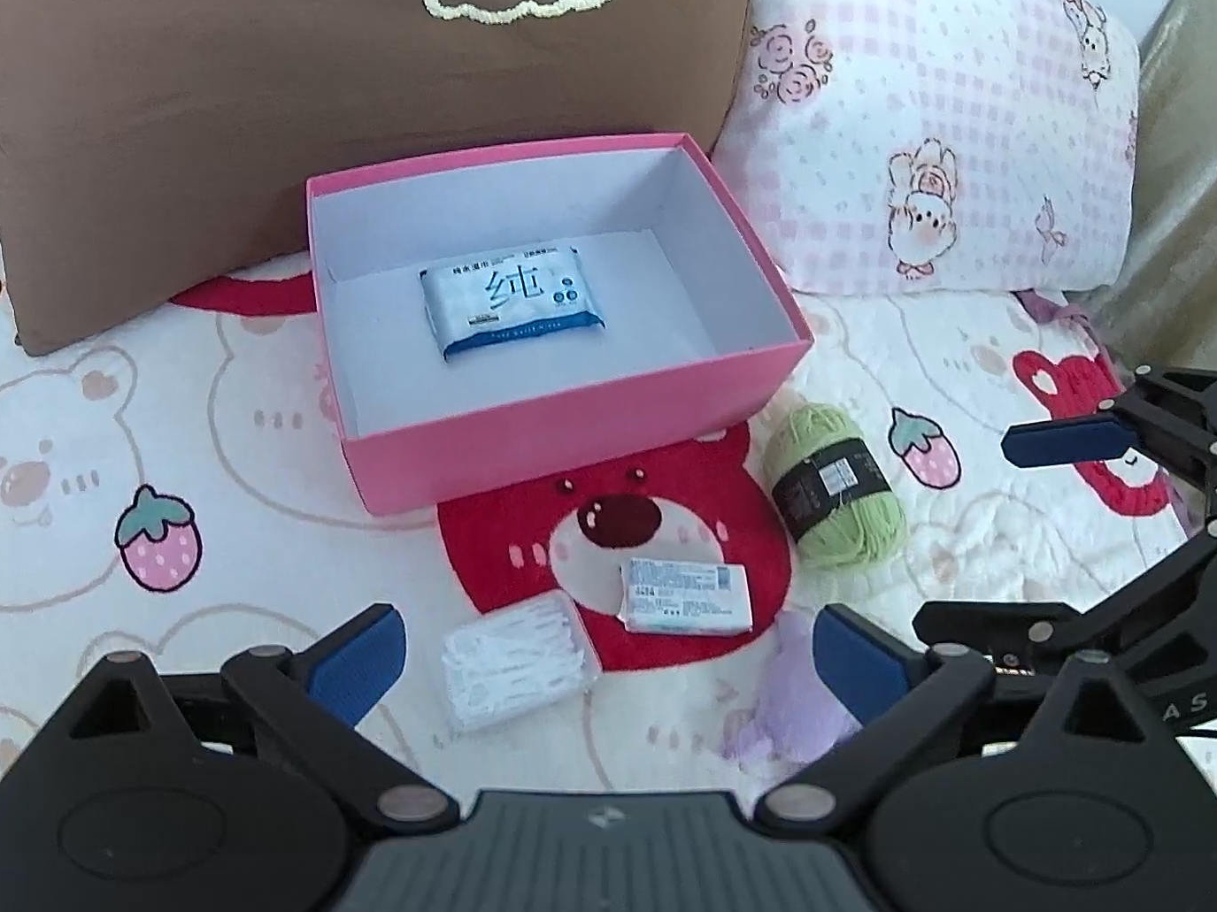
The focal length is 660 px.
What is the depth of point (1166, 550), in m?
0.499
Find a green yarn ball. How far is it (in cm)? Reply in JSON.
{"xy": [863, 532], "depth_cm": 38.5}
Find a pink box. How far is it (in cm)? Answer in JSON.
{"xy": [706, 333], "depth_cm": 51.0}
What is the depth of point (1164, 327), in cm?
76.4
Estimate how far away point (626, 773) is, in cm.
34.9
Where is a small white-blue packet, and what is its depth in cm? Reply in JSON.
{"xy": [524, 293], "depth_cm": 46.5}
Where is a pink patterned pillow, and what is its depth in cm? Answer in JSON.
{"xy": [932, 125], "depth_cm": 50.2}
